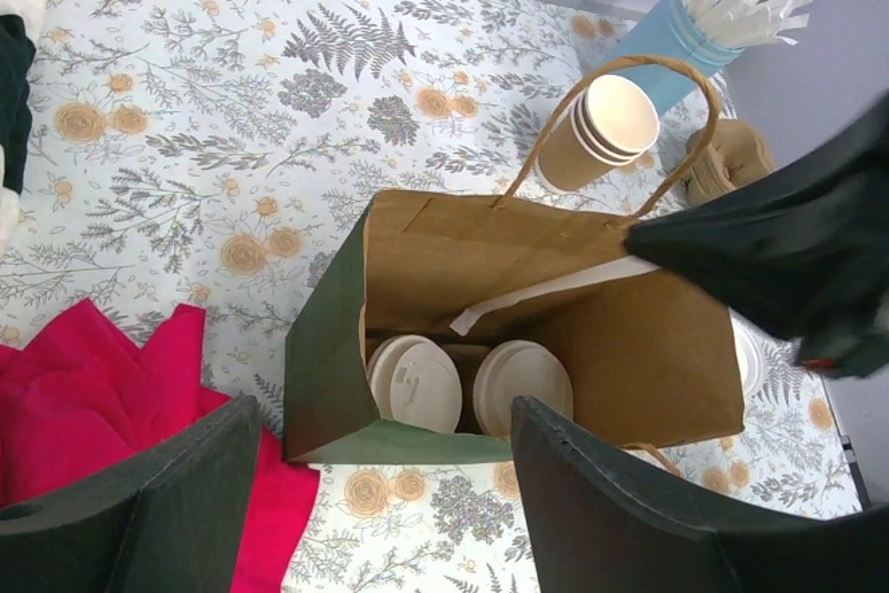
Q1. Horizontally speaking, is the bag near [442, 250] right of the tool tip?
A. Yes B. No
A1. A. Yes

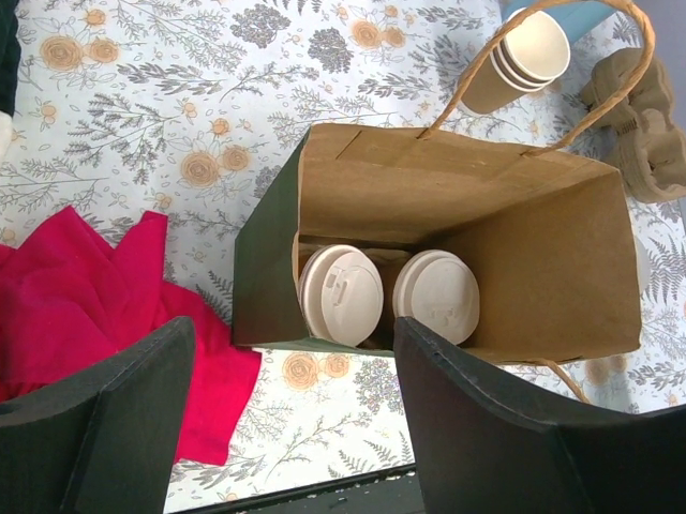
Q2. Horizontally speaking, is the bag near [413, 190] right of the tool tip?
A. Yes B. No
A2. A. Yes

